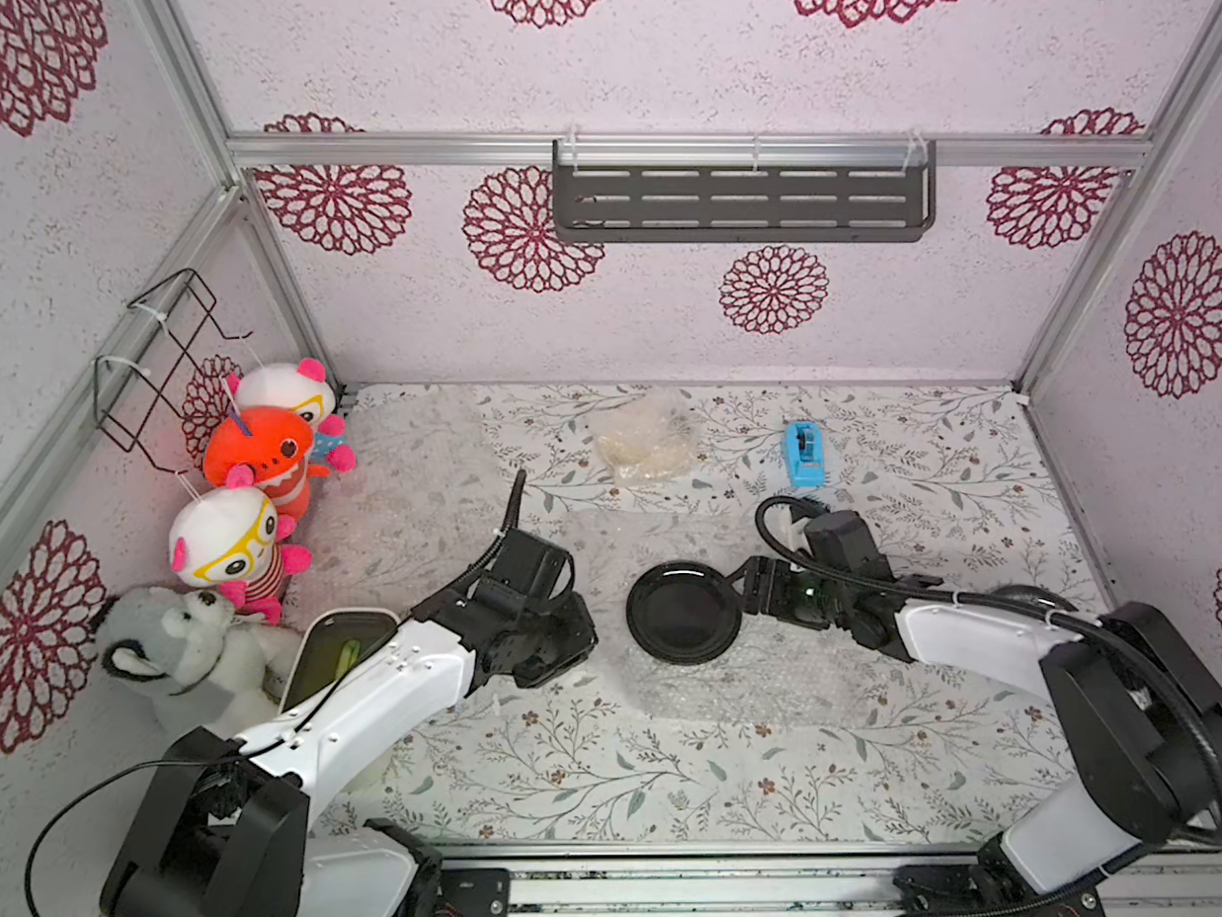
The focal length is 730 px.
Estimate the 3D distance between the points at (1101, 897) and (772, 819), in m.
0.34
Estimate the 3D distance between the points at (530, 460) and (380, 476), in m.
0.23
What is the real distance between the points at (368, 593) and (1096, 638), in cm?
83.7
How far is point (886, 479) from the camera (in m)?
1.12
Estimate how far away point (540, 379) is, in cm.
127.5
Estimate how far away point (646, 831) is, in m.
0.81
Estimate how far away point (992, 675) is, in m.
0.59
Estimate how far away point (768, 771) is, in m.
0.85
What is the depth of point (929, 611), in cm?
64.4
